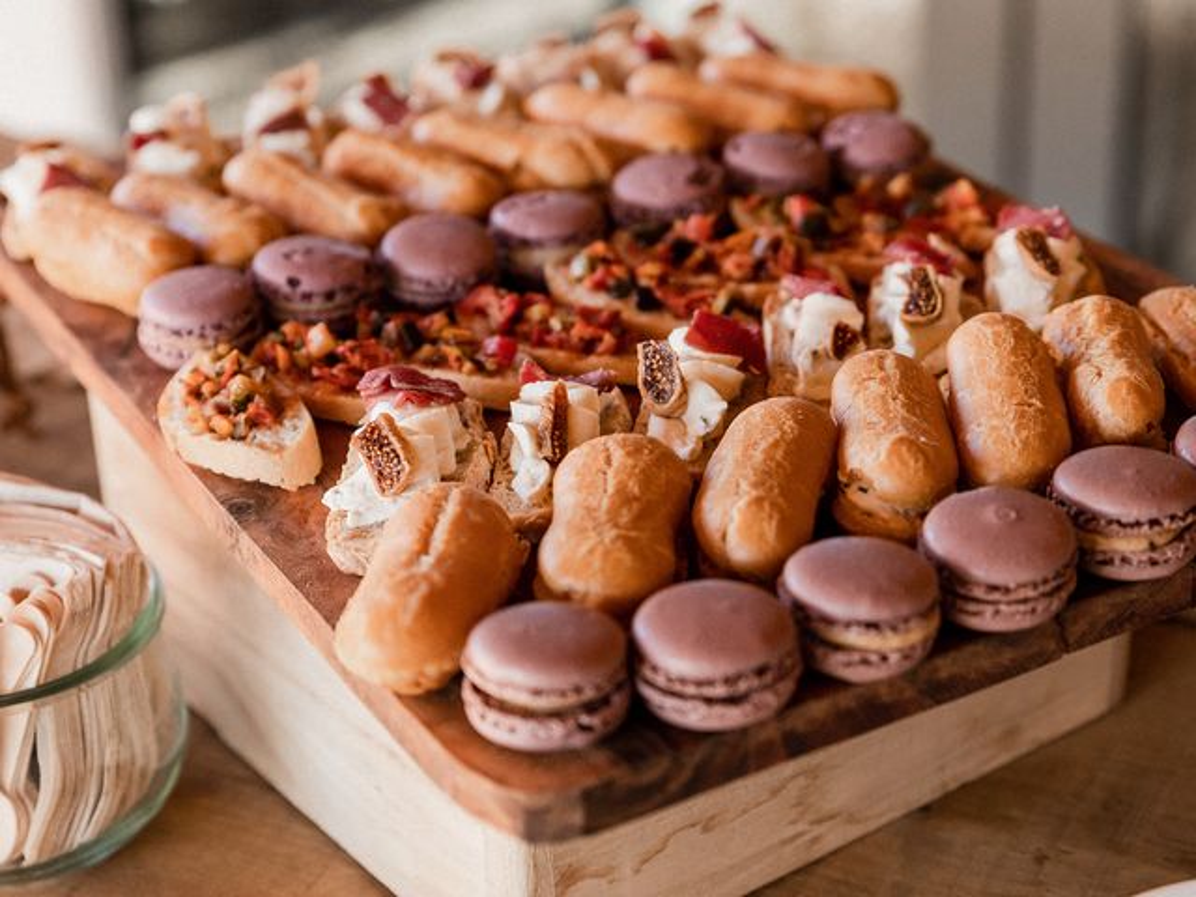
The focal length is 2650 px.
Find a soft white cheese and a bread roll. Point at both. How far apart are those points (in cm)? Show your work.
Soft white cheese: at (427, 460), depth ~ 80.1 cm
Bread roll: at (428, 587), depth ~ 72.2 cm
Difference across the image ~ 3.5 cm
Depth difference = 80.1 - 72.2 = 7.9 cm
Straight-line distance = sqrt(difference across the image**2 + depth difference**2) = sqrt(3.5**2 + 7.9**2) = 8.6 cm
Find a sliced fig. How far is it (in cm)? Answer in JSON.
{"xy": [384, 455], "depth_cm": 79.7}
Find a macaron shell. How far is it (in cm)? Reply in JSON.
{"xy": [546, 724], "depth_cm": 69.3}
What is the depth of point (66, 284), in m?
0.984
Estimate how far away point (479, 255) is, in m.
0.951
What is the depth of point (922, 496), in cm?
75.9
